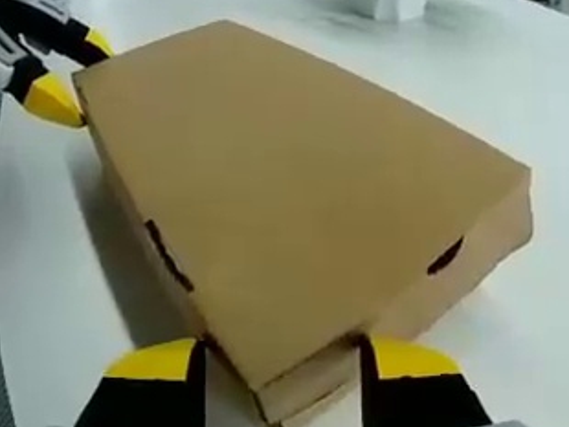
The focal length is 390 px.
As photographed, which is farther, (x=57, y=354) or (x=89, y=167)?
(x=89, y=167)

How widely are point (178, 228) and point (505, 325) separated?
19.0 cm

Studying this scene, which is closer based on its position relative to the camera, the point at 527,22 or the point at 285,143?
the point at 285,143

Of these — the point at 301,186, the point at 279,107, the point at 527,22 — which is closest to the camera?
the point at 301,186

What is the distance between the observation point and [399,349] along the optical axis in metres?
0.10

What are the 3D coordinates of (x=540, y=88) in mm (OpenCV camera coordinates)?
(331, -151, 400)

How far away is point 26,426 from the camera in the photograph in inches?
6.33

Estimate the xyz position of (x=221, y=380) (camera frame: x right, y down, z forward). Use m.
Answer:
(-0.033, 0.088, 0.188)

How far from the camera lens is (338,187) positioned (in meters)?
0.15

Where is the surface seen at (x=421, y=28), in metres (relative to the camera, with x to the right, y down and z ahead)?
(0.228, -0.300, 0.556)

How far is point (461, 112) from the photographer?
0.36 m

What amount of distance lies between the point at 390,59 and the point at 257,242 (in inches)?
16.45

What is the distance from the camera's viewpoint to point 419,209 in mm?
137

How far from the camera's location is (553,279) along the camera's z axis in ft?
0.70

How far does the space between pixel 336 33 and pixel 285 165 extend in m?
0.46

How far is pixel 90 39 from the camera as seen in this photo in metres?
0.27

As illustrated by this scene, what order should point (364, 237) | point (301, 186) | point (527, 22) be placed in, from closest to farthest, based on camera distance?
point (364, 237) < point (301, 186) < point (527, 22)

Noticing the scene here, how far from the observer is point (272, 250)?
0.426 ft

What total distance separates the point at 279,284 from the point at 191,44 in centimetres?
22.5

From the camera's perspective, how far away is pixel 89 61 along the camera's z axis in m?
0.28

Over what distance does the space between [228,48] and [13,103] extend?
42.2 centimetres

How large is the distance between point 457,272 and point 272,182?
0.265 ft
